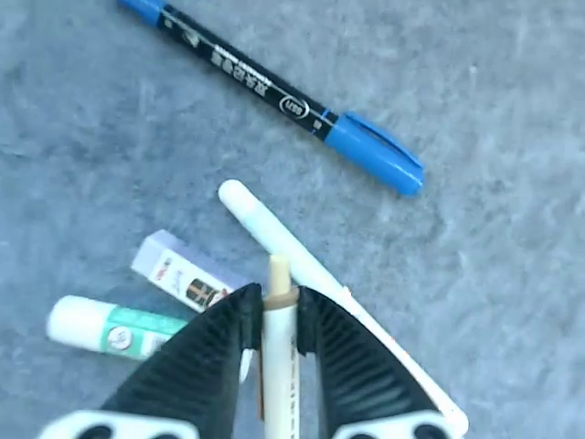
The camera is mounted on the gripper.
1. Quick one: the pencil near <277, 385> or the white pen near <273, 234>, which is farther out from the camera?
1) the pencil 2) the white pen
2
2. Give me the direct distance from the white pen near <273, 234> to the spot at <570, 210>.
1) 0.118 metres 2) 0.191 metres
1
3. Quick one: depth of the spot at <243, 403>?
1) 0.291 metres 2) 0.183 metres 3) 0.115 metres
2
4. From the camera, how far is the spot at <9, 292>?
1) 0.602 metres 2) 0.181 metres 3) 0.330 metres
2
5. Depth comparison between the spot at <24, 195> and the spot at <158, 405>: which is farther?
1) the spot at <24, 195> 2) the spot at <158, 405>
1
